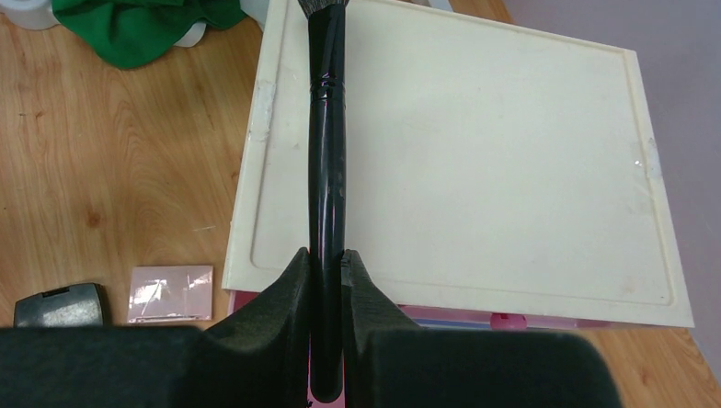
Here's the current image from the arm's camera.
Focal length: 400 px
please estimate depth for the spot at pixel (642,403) 0.440 meters.
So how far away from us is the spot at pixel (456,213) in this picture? 0.194 meters.
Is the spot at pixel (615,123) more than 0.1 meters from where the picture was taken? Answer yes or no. Yes.
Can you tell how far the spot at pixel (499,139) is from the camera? 0.214 meters.
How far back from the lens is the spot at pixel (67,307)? 0.331 meters.
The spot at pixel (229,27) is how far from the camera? 0.477 meters.
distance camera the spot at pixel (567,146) 0.222 meters.
